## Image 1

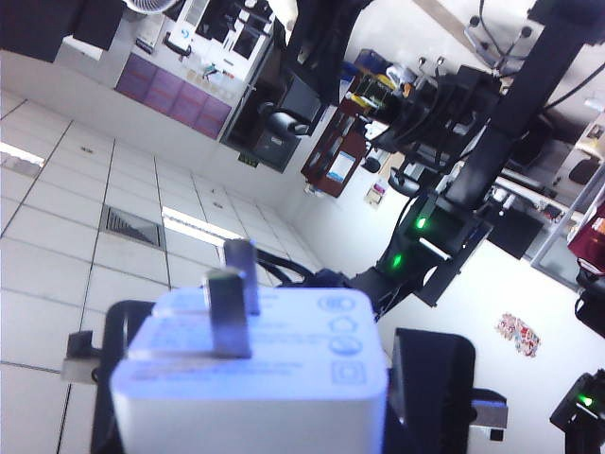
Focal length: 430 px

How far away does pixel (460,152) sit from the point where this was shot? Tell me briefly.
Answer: Close to 2.79 m.
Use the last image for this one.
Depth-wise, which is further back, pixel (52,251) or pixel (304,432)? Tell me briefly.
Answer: Pixel (52,251).
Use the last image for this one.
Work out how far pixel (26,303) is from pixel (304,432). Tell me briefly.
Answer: Roughly 2.82 m in a straight line.
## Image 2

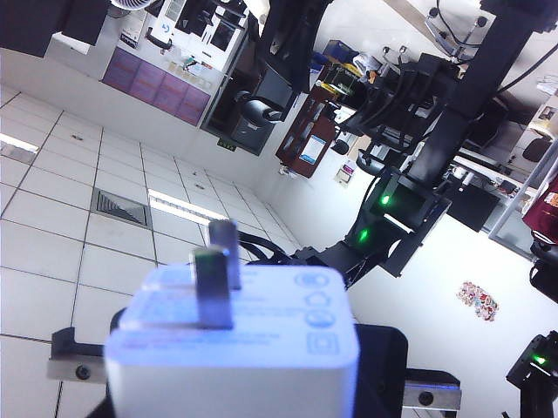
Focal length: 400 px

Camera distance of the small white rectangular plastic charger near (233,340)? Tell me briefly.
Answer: Approximately 0.08 m.
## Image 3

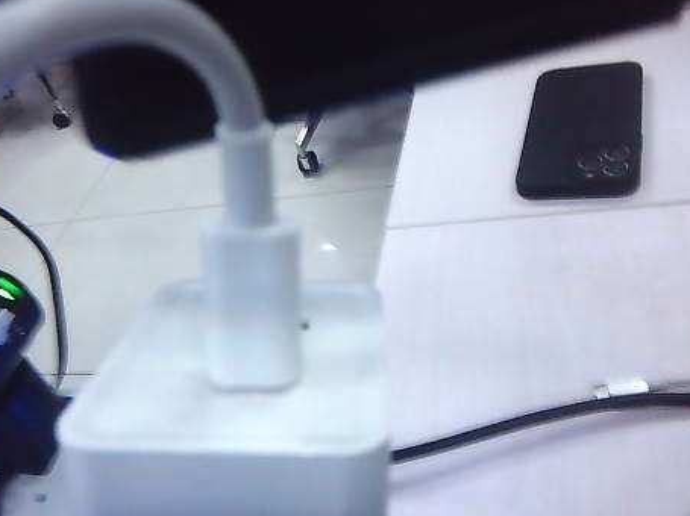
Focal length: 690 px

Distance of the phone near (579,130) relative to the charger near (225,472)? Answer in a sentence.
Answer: I get 0.53 m.
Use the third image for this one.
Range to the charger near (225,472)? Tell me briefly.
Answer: 0.07 m from the camera.
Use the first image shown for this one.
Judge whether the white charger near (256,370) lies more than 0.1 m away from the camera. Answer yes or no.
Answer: No
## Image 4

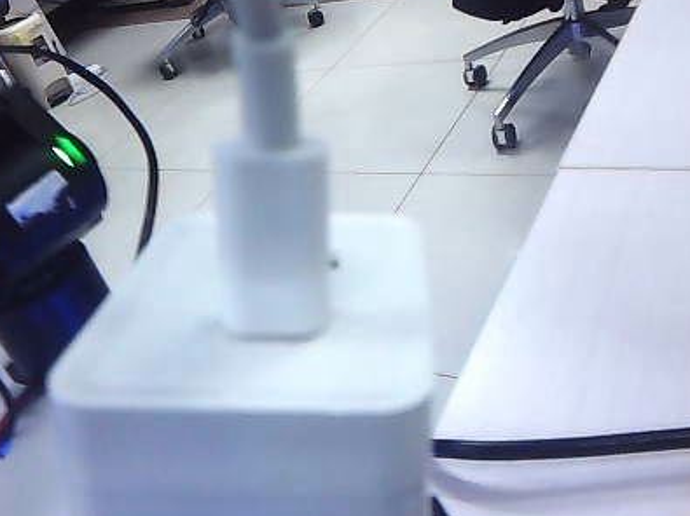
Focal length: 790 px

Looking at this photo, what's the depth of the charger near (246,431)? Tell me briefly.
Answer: Close to 0.07 m.
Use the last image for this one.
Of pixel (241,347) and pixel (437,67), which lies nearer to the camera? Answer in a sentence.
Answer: Pixel (241,347) sits closer.
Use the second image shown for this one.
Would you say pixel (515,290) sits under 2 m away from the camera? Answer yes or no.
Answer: No
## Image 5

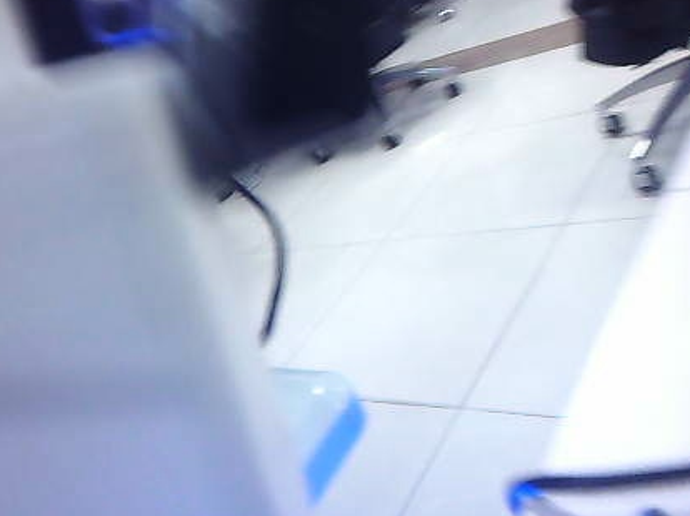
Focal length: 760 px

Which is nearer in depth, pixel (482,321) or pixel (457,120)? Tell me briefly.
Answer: Should be pixel (482,321).
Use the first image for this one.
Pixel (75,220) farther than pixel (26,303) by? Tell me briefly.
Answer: Something like 1.06 m.
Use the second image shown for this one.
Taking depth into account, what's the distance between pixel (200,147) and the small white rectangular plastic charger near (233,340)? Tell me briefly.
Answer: Around 6.44 m, point to point.
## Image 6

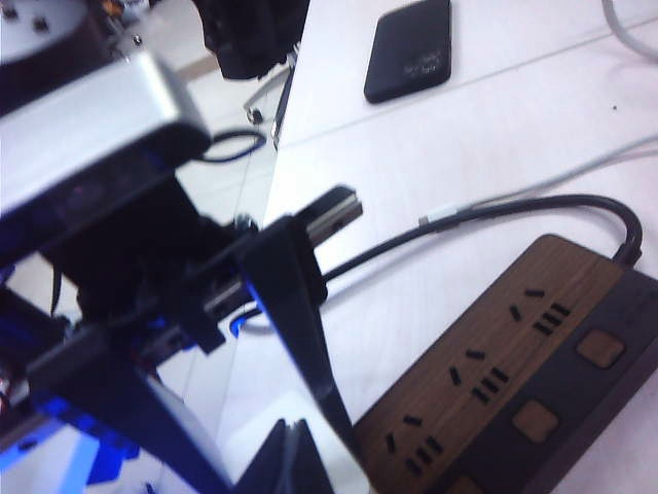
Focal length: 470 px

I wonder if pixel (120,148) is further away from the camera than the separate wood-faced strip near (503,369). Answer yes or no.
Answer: No
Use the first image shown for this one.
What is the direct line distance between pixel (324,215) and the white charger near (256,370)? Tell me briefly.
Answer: Looks like 5.85 m.
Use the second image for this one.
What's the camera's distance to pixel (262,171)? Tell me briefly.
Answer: Around 6.79 m.
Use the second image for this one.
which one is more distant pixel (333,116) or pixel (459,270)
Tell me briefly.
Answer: Looks like pixel (333,116).
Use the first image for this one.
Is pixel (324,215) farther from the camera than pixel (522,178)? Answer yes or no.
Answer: Yes
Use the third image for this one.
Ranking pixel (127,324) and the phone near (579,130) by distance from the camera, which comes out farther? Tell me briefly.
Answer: Farther: pixel (127,324)
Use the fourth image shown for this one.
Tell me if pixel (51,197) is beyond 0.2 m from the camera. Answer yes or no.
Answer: Yes
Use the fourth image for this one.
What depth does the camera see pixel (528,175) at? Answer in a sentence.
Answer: I'd estimate 1.81 m.
